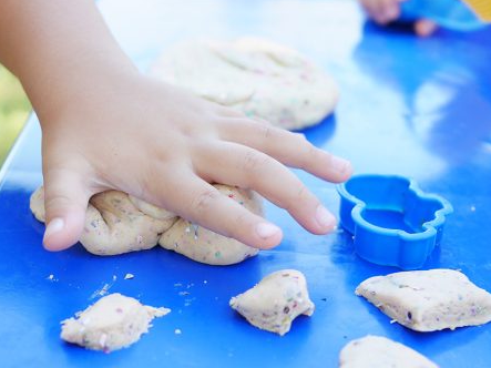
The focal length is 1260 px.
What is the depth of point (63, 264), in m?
0.464
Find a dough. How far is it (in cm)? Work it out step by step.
Position in the image: (154, 227)
Edge pixels: (32, 212), (256, 249)
Size in the image = sqrt((256 - 32)^2 + (249 - 212)^2) = 227 px
Physical size ≈ 8.5 cm
Distance from the camera = focal length * physical size / size in the image = 1260 * 8.5 / 227 = 47.2 cm
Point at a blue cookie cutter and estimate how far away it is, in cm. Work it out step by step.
Position in the image: (391, 220)
Edge pixels: (337, 191), (438, 242)
Size in the image = sqrt((438 - 337)^2 + (242 - 191)^2) = 113 px
Physical size ≈ 4.4 cm
Distance from the camera = focal length * physical size / size in the image = 1260 * 4.4 / 113 = 49.1 cm
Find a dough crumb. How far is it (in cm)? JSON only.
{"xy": [430, 299], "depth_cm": 43.4}
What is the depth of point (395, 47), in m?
0.681
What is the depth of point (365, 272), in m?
0.463
